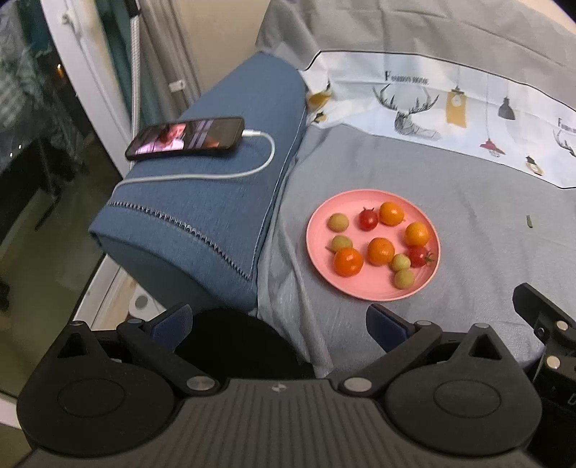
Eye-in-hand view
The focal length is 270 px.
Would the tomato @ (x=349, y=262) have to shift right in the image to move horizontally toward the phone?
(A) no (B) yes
A

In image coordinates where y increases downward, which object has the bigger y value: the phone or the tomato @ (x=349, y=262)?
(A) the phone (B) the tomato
B

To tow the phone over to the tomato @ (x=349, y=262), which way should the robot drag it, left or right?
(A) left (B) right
B

